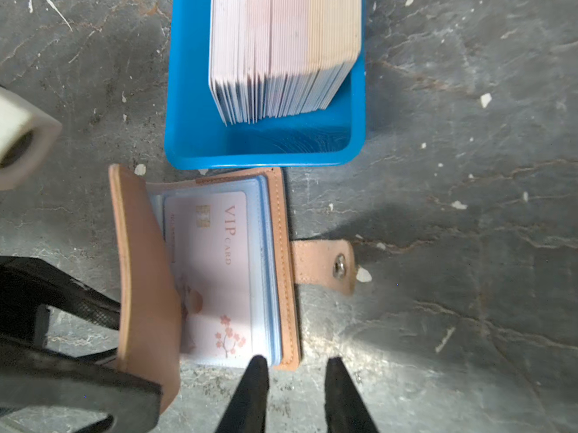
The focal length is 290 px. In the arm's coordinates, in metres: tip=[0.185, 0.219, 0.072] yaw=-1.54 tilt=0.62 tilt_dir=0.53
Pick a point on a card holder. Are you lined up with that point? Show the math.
Card holder: at (319, 262)
Going straight down, the gripper lands at: (341, 314)
Gap right in the picture ≈ -0.011 m
Gap up in the picture ≈ 0.024 m
Picture right, in the arm's axes = (cos(yaw), sin(yaw)) = (cos(-1.54), sin(-1.54)) = (0.031, -1.000)
Picture up, in the arm's axes = (-sin(yaw), cos(yaw)) = (1.000, 0.031)
Move = gap right × picture right + gap up × picture up = -0.011 × (0.031, -1.000) + 0.024 × (1.000, 0.031) = (0.024, 0.012) m
Goal = tip + move = (0.185, 0.219) + (0.024, 0.012) = (0.209, 0.231) m
Length of the move = √(0.024² + 0.012²) = 0.027 m
Lined up (within 0.02 m)? 0.027 ≥ 0.02, so no
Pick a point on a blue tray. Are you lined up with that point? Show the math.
Blue tray: at (322, 137)
Going straight down, the gripper lands at: (341, 314)
Gap right in the picture ≈ -0.010 m
Gap up in the picture ≈ 0.088 m
Picture right, in the arm's axes = (cos(yaw), sin(yaw)) = (cos(-1.54), sin(-1.54)) = (0.031, -1.000)
Picture up, in the arm's axes = (-sin(yaw), cos(yaw)) = (1.000, 0.031)
Move = gap right × picture right + gap up × picture up = -0.010 × (0.031, -1.000) + 0.088 × (1.000, 0.031) = (0.088, 0.013) m
Goal = tip + move = (0.185, 0.219) + (0.088, 0.013) = (0.273, 0.232) m
Length of the move = √(0.088² + 0.013²) = 0.089 m
Lined up (within 0.02 m)? 0.089 ≥ 0.02, so no
